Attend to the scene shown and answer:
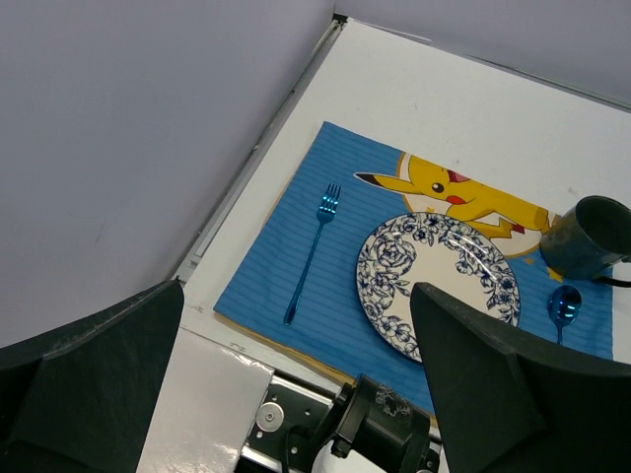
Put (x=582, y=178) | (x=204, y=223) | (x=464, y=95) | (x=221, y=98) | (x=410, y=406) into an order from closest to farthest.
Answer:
(x=410, y=406), (x=221, y=98), (x=204, y=223), (x=582, y=178), (x=464, y=95)

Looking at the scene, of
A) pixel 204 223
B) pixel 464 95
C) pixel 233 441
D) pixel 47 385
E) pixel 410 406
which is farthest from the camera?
pixel 464 95

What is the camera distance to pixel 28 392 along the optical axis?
6.8 cm

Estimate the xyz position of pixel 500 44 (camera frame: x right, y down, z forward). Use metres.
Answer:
(0.374, -0.391, 0.752)

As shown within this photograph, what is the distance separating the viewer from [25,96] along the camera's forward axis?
0.802 feet

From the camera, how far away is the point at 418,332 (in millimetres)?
138

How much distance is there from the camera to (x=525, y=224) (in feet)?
1.88

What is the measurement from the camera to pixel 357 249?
52.5 cm

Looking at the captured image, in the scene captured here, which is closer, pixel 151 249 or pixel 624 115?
pixel 151 249

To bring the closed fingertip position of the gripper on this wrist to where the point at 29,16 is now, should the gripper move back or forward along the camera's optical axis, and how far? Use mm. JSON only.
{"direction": "forward", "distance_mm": 81}

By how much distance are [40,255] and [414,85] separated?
25.65 inches

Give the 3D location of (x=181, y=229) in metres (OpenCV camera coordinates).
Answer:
(-0.170, -0.018, 0.506)

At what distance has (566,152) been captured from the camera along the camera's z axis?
0.66m

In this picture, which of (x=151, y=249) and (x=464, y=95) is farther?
(x=464, y=95)

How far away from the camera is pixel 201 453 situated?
395 millimetres

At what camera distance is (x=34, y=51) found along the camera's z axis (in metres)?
0.24

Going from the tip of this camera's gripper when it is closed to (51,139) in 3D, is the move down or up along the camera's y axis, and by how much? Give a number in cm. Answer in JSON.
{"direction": "up", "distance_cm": 9.1}

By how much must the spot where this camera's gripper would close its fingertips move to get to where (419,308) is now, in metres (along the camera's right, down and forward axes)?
(0.044, 0.007, -0.011)

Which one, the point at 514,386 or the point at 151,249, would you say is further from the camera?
the point at 151,249

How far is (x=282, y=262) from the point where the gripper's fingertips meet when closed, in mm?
356

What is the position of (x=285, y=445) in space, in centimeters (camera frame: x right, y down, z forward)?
(-2.7, 21.4, 40.3)

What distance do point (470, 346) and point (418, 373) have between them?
38.4cm

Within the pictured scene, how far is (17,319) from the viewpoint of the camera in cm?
30.1

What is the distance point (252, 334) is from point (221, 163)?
0.831 feet

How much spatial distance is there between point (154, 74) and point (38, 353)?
1.110 ft

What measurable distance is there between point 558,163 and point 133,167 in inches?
25.81

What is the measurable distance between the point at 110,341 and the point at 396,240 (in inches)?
18.39
